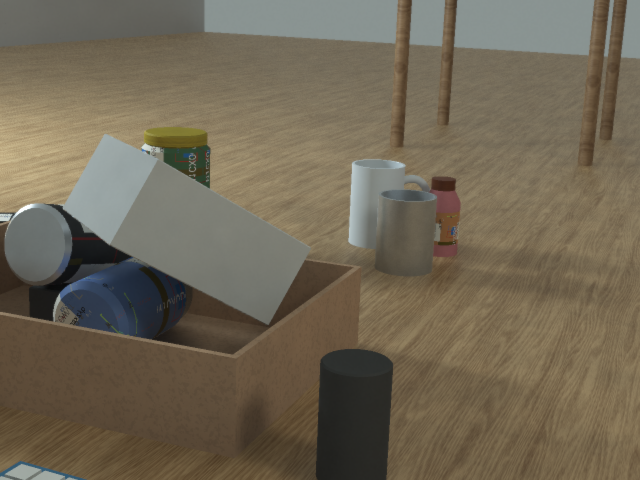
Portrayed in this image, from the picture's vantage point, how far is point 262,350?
29.04 inches

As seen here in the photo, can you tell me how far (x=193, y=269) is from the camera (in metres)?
0.795

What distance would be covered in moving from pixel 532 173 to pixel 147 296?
1.124m

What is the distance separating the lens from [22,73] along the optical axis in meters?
3.213

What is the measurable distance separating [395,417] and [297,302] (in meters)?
0.201

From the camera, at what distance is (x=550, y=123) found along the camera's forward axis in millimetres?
2529

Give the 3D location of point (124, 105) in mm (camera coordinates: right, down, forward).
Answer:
(-492, -339, 2551)

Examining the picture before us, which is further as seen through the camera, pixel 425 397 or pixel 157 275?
pixel 157 275

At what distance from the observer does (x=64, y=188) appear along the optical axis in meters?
1.566

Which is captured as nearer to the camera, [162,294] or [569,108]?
[162,294]

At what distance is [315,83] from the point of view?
128.37 inches

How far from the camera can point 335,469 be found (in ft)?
2.197

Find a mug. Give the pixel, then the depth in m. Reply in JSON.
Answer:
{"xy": [405, 232], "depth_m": 1.158}

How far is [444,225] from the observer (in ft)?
4.100

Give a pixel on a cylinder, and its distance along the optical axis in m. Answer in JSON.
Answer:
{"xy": [354, 415], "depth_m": 0.657}

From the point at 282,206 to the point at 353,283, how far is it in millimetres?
599

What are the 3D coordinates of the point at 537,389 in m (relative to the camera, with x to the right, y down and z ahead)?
(0.184, 0.127, 0.858)

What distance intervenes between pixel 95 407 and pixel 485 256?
2.127ft

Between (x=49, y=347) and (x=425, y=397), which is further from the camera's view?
(x=425, y=397)
